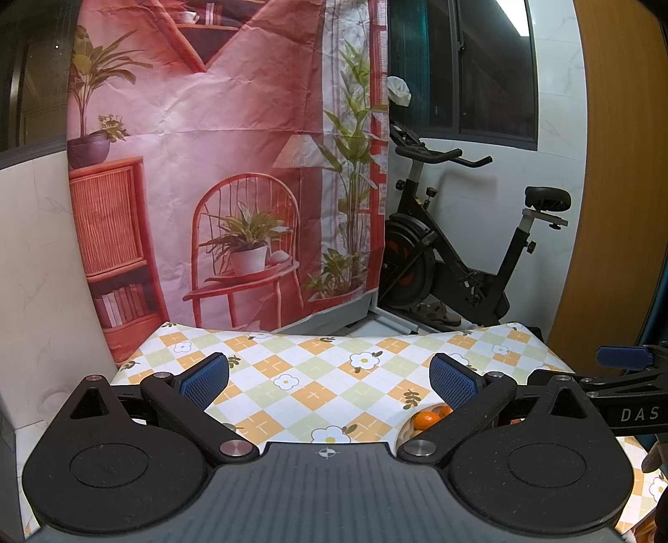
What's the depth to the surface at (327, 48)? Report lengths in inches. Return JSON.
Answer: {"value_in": 36.8}
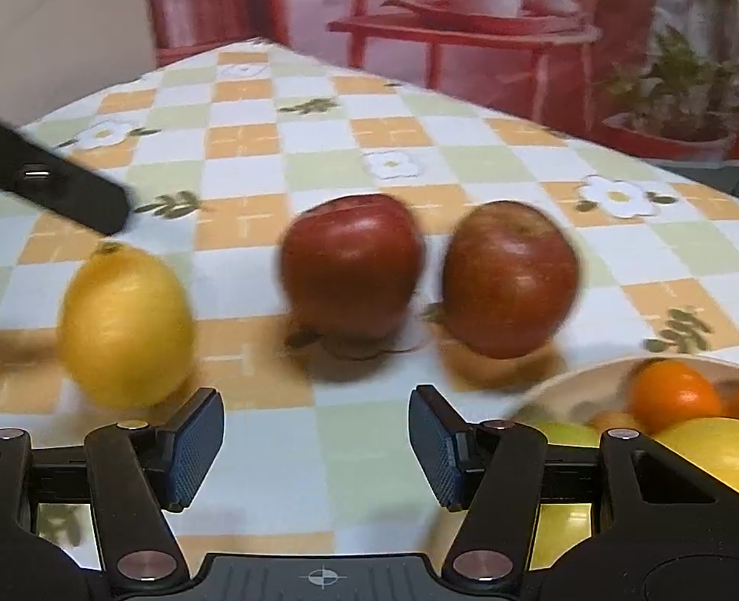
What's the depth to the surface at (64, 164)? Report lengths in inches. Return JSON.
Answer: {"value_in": 5.9}
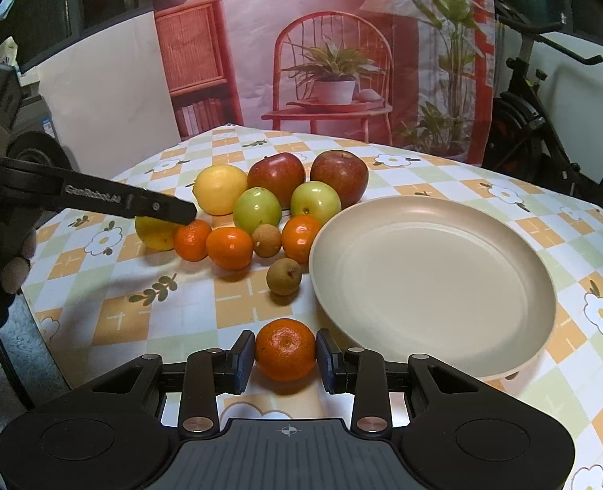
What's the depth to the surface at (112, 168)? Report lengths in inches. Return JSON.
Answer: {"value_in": 44.5}
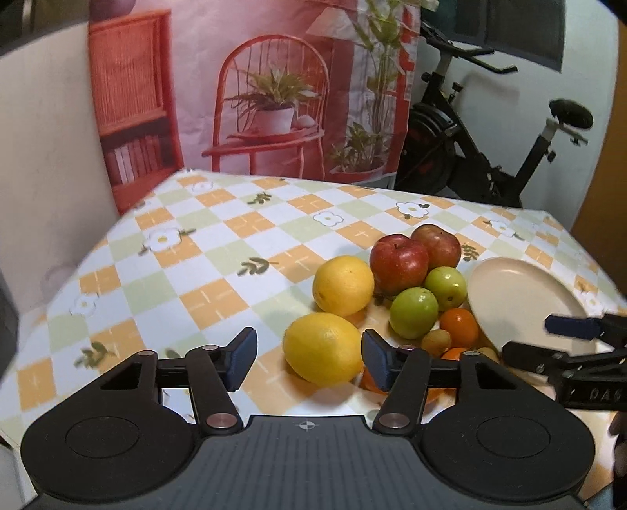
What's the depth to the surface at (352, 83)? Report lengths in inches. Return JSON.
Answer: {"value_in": 37.1}
